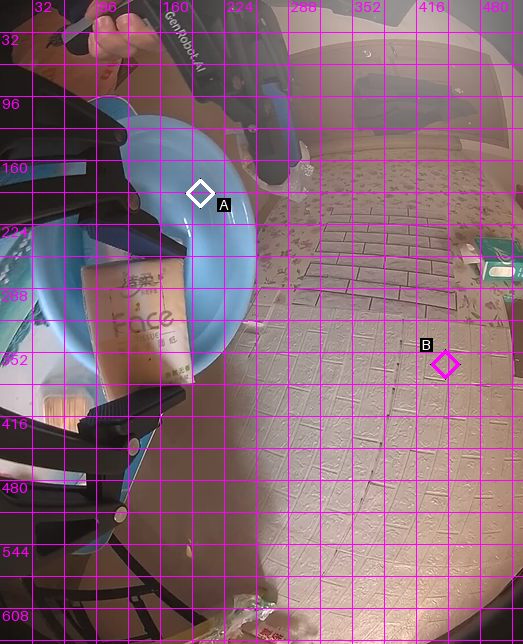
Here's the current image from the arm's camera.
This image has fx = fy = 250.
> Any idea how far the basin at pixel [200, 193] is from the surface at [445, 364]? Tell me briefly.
Just about 70.6 centimetres.
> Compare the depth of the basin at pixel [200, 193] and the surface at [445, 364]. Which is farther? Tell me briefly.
The surface at [445, 364] sits farther back.
